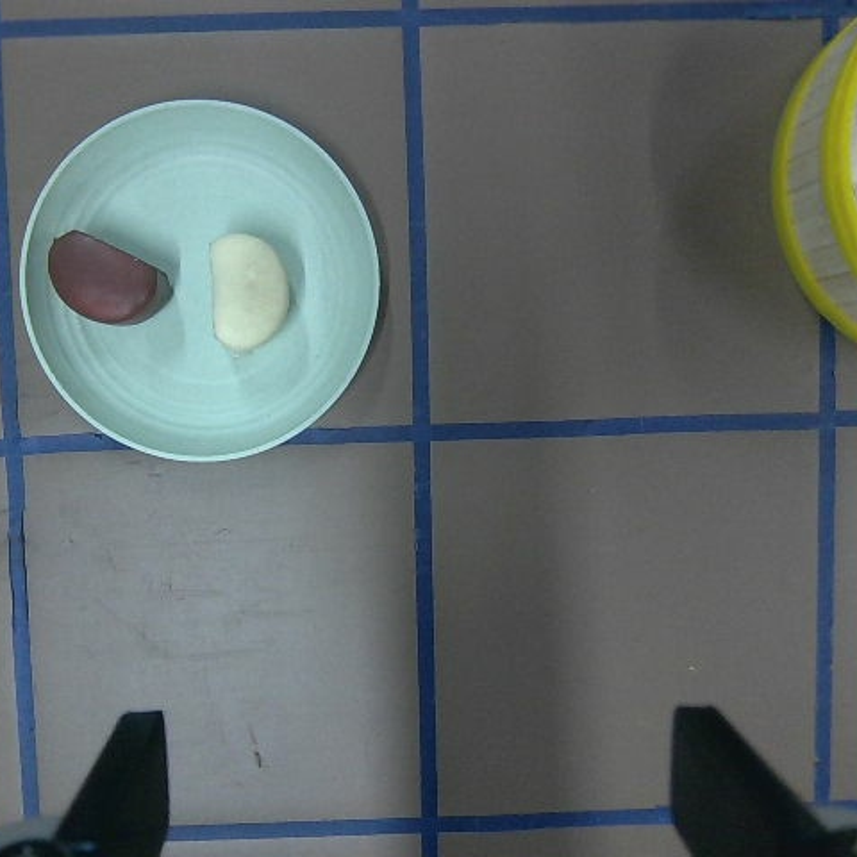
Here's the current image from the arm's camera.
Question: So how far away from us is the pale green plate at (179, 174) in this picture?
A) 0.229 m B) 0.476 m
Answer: B

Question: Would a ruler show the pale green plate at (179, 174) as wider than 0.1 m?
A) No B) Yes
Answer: B

